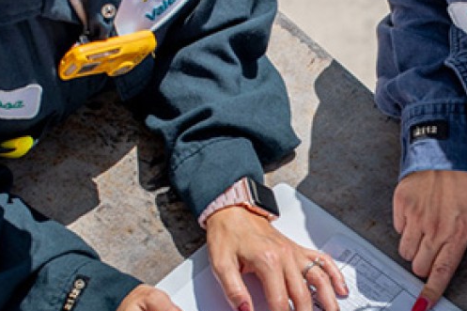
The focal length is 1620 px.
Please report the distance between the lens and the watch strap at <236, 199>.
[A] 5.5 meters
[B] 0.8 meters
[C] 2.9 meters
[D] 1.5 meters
[D] 1.5 meters
